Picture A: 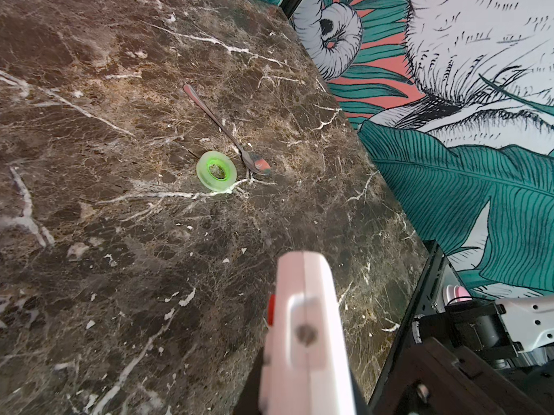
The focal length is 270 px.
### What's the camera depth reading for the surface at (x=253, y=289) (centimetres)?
33.4cm

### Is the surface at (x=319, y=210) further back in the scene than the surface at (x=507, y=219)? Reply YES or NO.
NO

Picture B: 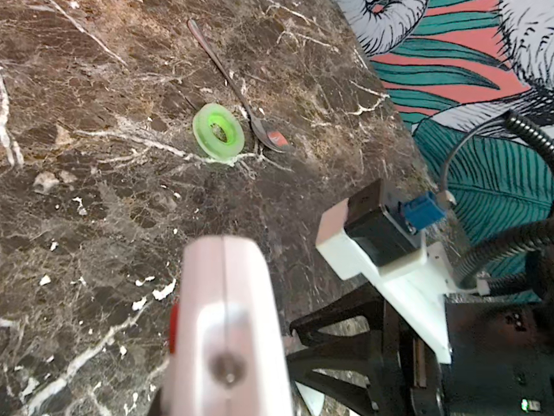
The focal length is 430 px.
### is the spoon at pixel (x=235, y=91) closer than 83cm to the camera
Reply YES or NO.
YES

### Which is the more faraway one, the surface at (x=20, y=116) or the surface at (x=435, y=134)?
the surface at (x=435, y=134)

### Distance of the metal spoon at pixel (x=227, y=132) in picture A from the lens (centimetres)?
41.1cm

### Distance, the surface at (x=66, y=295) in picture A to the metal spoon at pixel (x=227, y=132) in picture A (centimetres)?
26.3cm

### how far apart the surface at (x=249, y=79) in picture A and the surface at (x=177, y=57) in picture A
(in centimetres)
12.9cm

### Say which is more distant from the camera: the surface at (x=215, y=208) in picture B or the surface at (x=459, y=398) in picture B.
the surface at (x=215, y=208) in picture B

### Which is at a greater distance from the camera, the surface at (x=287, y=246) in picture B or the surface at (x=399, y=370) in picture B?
the surface at (x=287, y=246) in picture B

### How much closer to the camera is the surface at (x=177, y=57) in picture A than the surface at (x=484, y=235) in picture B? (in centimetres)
35.4cm

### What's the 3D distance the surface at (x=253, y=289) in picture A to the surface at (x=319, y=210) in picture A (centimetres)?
19.1cm

